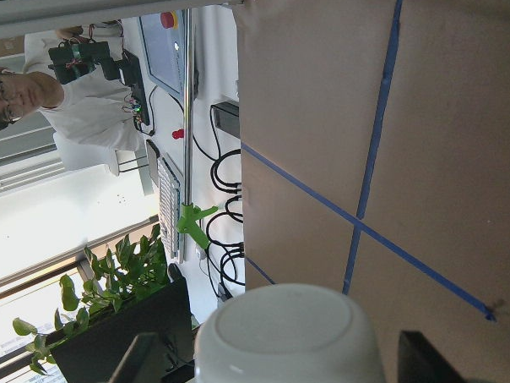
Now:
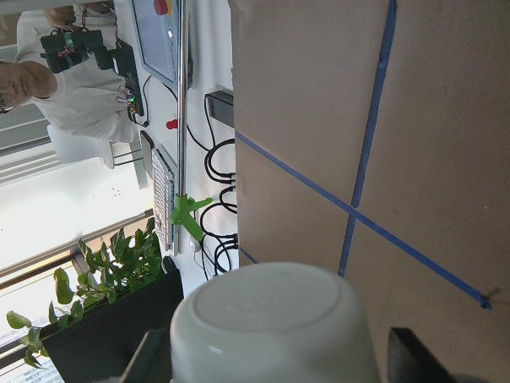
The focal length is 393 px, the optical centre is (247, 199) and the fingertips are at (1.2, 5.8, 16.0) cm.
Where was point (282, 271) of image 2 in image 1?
[295, 293]
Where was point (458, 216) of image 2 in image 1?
[462, 229]
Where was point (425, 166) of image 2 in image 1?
[429, 179]
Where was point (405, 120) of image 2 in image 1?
[409, 134]
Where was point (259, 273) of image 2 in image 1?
[274, 294]
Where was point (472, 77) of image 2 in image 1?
[474, 94]
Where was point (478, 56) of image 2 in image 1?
[480, 74]
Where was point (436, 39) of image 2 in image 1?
[438, 57]
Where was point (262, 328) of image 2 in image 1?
[279, 350]
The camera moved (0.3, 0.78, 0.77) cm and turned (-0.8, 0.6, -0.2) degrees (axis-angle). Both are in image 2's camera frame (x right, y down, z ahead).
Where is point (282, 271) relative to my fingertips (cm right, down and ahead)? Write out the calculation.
Match in image 1: (295, 293)
Lens distortion: small
With the camera's turn undone = (295, 293) rotated by (0.8, -0.6, 0.2) degrees = (290, 287)
Shift in y = 287 - 271 = 16 px
Pixels from centre = 287 - 199 = 88 px
Depth = (focal length · move down - pixels from centre · move ahead) / shift = (393 · 0.78 - 88 · 0.77) / 16 = (306.54 - 67.76) / 16 = 238.78 / 16 = 14.9 cm
Right of the camera = (x - centre x) · depth / focal length = (282 - 247) · 14.9 / 393 = 1.3 cm
Down from the camera = (y - centre y) · depth / focal length = (271 - 199) · 14.9 / 393 = 2.7 cm
Offset = (right, down, depth) - fingertips = (1.3, 2.7, 14.9) - (1.2, 5.8, 16.0) = (0.1, -3.1, -1.1) cm
Would the fingertips close on that exact spot? no
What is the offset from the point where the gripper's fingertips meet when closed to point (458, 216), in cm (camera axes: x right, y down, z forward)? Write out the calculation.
Match in image 1: (462, 229)
Lens distortion: small
With the camera's turn undone = (462, 229) rotated by (0.8, -0.6, 0.2) degrees = (456, 224)
Shift in y = 224 - 216 = 8 px, too small to triangulate
Estimated depth ≈ 34.0 cm
Right of the camera = (x - centre x) · depth / focal length = (458 - 247) · 34.0 / 393 = 18.3 cm
Down from the camera = (y - centre y) · depth / focal length = (216 - 199) · 34.0 / 393 = 1.5 cm
Offset = (right, down, depth) - fingertips = (18.3, 1.5, 34.0) - (1.2, 5.8, 16.0) = (17.1, -4.3, 18.0) cm
Would the fingertips close on that exact spot? no
